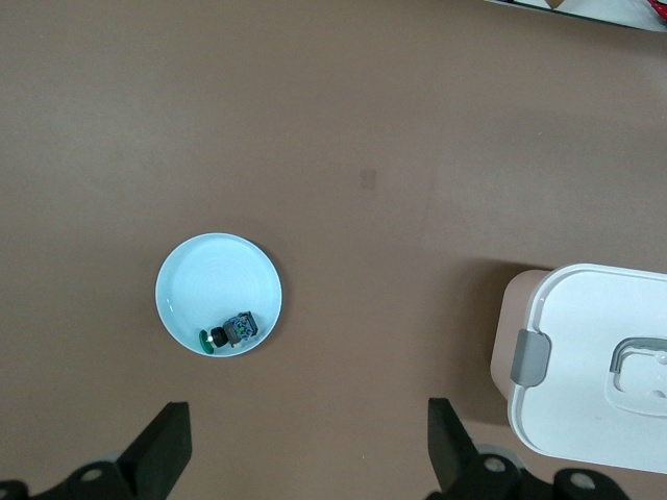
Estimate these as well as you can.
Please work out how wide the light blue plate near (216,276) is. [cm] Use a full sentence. The real-world width of the light blue plate near (216,276) is close to 18.6 centimetres.
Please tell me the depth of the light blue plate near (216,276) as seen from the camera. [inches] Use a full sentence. From the viewpoint of this photo, the light blue plate near (216,276) is 24.0 inches away.
